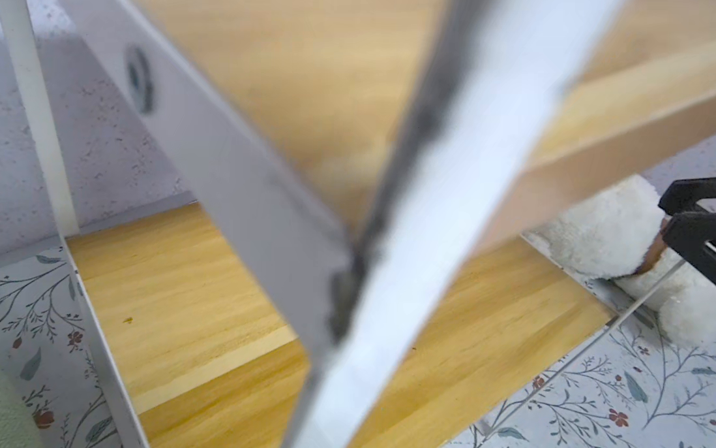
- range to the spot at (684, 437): 47.8 cm
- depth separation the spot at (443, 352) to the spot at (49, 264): 14.5 cm
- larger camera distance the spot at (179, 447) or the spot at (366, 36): the spot at (179, 447)
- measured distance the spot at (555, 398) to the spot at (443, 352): 27.1 cm
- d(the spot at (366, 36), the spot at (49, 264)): 45.7 cm
